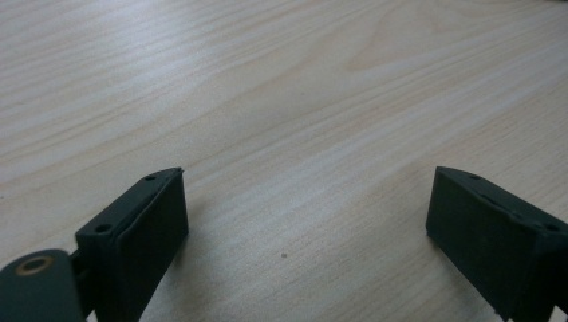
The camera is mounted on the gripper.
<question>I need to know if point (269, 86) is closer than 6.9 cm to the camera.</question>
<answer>No.</answer>
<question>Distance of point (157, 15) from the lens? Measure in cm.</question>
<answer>15.5 cm.</answer>
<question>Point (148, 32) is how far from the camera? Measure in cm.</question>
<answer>14.9 cm.</answer>
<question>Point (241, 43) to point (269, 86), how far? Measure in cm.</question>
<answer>3.2 cm.</answer>
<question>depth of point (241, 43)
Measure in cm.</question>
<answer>14.6 cm.</answer>
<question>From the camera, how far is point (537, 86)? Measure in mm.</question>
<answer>135 mm.</answer>
